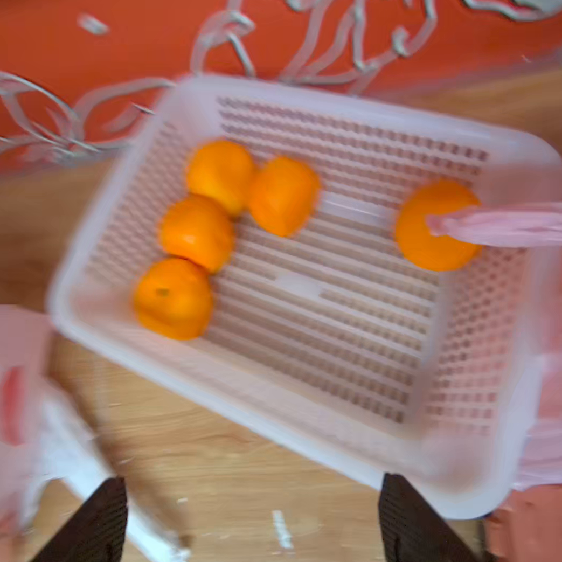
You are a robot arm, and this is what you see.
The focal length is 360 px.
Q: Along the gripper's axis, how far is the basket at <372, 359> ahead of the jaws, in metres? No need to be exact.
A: That'd be 0.21 metres.
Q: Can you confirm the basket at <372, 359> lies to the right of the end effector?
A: yes
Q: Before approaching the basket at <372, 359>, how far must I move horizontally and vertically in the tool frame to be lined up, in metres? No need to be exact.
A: The gripper should go 0.11 metres to the right and 0.12 metres down.
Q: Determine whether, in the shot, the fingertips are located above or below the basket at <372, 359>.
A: In the shot, the fingertips are below the basket at <372, 359>.
